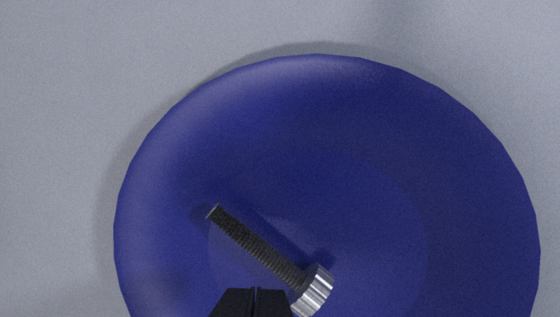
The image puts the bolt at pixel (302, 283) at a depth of 145 millimetres.
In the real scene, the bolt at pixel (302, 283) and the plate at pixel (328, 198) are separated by 32 millimetres, point to point.
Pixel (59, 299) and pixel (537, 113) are 206 millimetres apart.
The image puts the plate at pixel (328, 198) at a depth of 149 millimetres.
